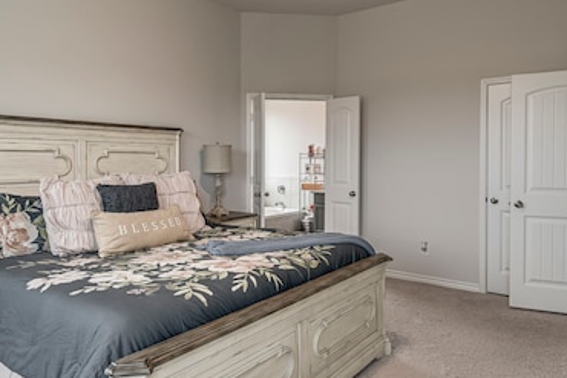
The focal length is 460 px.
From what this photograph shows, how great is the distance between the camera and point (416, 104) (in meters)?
4.78

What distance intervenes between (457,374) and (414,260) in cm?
216

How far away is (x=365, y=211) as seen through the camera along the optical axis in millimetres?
5238

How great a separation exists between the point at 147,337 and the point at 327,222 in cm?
387

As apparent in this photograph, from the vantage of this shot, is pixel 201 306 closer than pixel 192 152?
Yes

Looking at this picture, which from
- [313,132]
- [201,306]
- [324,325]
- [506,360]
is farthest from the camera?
[313,132]

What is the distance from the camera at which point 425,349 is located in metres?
3.16

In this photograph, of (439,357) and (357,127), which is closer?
(439,357)

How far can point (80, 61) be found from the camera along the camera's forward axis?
3.49 m

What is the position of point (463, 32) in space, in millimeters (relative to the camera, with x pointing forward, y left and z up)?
(4443, -1793, 1562)

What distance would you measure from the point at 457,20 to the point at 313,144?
411 centimetres

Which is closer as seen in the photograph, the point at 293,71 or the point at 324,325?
the point at 324,325

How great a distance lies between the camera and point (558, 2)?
393 centimetres

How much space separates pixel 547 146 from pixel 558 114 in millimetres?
278

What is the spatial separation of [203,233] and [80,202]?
2.92 ft

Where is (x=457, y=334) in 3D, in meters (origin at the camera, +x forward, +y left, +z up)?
(3.43, -1.28, -1.06)

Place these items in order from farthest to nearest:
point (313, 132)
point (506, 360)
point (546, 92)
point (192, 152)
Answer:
1. point (313, 132)
2. point (192, 152)
3. point (546, 92)
4. point (506, 360)

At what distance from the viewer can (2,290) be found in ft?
6.91

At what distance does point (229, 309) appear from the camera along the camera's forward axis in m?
1.89

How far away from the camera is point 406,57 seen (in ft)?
15.8

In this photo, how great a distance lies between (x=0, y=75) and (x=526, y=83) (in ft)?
13.5

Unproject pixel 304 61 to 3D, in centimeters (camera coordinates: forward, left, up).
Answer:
(521, -24, 149)

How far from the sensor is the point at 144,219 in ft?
9.09
